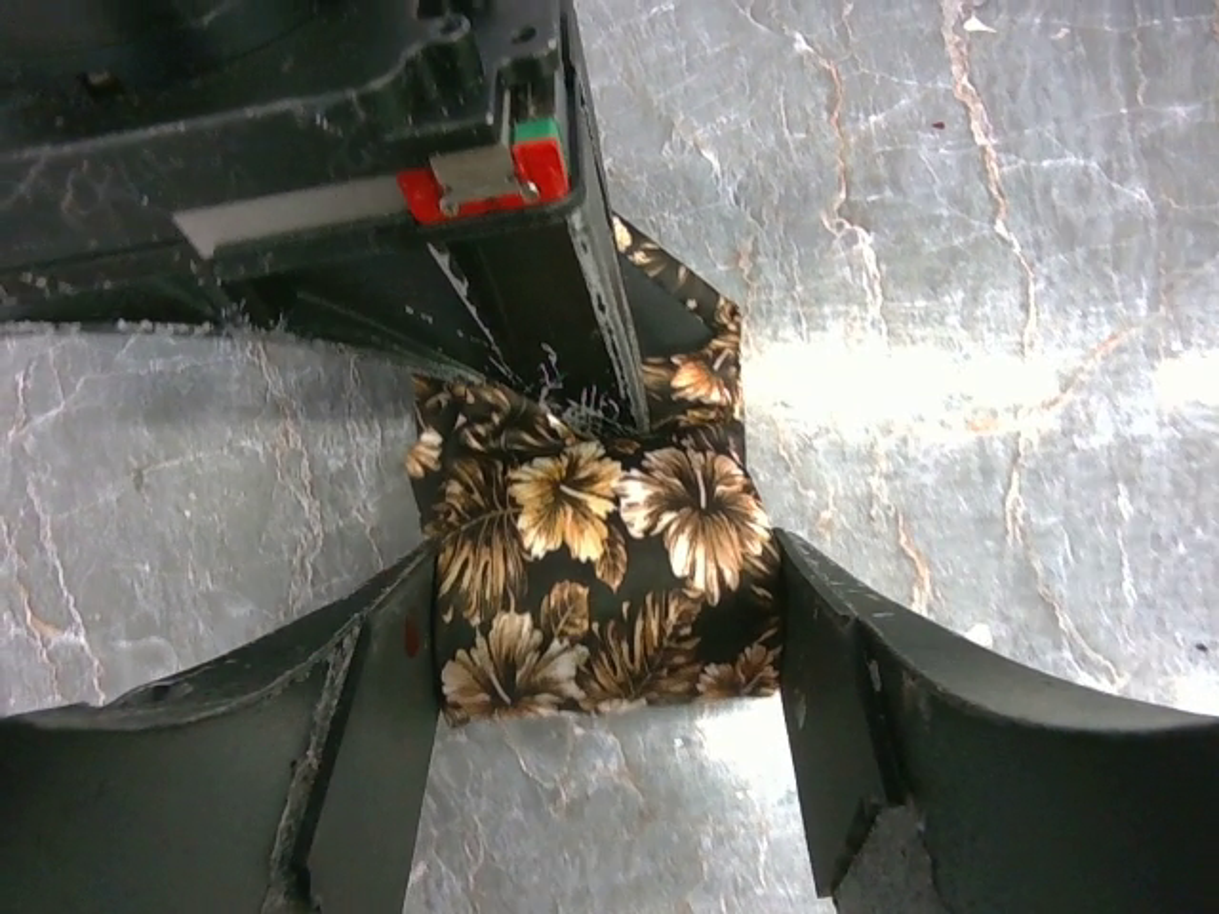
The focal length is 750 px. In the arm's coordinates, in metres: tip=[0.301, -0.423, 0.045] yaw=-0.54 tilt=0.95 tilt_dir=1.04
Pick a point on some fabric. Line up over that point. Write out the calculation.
Fabric: pixel (606, 576)
Where the gripper would land: (612, 553)
Error right in the image ≈ -0.001 m
Error up in the image ≈ -0.004 m
Image right, in the arm's axes = (cos(yaw), sin(yaw)) = (cos(-0.54), sin(-0.54)) = (0.858, -0.514)
Image up, in the arm's axes = (-sin(yaw), cos(yaw)) = (0.514, 0.858)
Move = error right × image right + error up × image up = -0.001 × (0.858, -0.514) + (-0.004) × (0.514, 0.858) = (-0.003, -0.003) m
New position = tip + move = (0.301, -0.423) + (-0.003, -0.003) = (0.298, -0.426) m
Distance to move = √((-0.003)² + (-0.003)²) = 0.004 m
Lined up already (within 0.02 m)? 0.004 < 0.02, so yes
